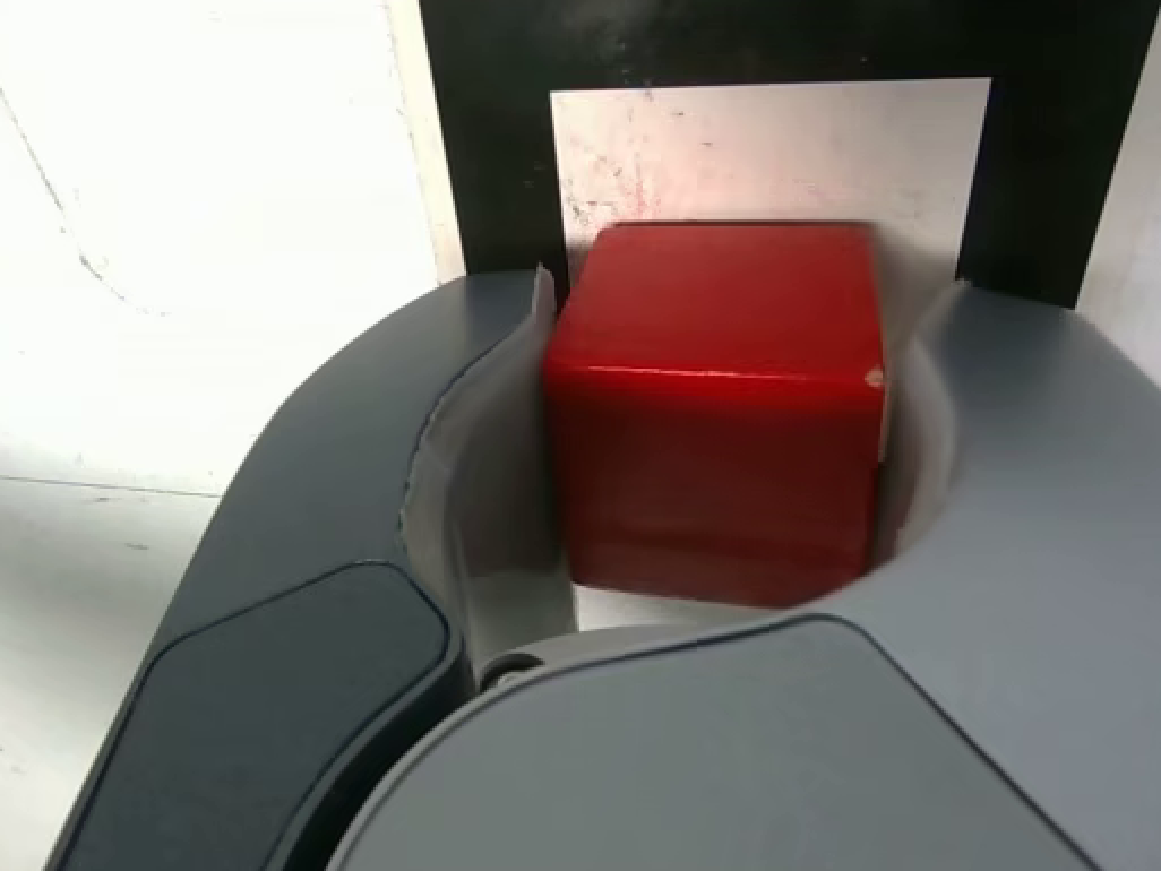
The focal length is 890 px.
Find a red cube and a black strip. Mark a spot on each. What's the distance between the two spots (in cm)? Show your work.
Red cube: at (716, 354), depth ≈ 10.7 cm
Black strip: at (1037, 10), depth ≈ 11.3 cm
Difference across the image ≈ 6.2 cm
Depth difference = 11.3 − 10.7 = 0.6 cm
Straight-line distance = √(difference across the image² + depth difference²) = √(6.2² + 0.6²) = 6.2 cm
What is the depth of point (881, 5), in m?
0.116
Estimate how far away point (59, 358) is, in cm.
18.8
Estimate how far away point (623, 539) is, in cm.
12.1
